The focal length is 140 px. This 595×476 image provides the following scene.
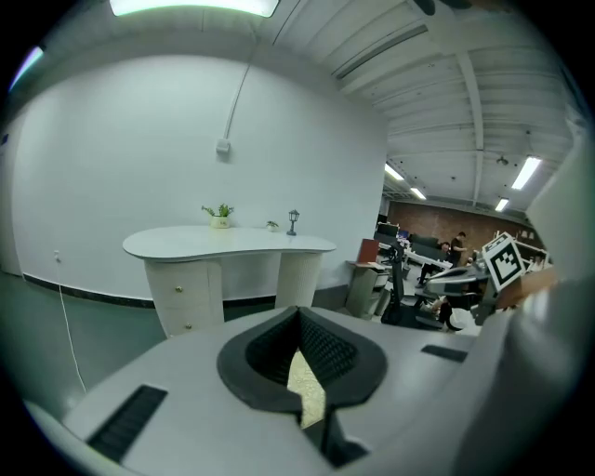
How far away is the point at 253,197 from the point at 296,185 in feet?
1.292

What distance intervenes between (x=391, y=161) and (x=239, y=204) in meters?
4.239

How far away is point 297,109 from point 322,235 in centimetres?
126.6

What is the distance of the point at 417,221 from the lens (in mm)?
4443

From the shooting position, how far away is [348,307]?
1.834 meters

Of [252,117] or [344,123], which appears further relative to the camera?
[344,123]

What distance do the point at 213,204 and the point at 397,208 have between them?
6495 mm

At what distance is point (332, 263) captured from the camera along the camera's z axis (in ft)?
5.405

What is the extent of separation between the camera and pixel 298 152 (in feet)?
3.712

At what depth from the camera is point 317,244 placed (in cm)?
89.3

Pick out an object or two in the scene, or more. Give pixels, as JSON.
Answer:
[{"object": "stool", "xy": [307, 391]}]

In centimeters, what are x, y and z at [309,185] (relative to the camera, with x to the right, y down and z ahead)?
(10.0, -49.7, 125.4)

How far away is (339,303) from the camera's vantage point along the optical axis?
1830mm

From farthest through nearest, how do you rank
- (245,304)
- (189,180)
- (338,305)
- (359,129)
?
(338,305), (359,129), (245,304), (189,180)

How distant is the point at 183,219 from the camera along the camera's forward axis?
82.4 cm

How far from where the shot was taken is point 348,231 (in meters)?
1.655

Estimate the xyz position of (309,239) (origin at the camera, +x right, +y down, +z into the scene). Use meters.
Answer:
(0.080, 0.004, 1.035)

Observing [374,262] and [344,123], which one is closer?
[344,123]
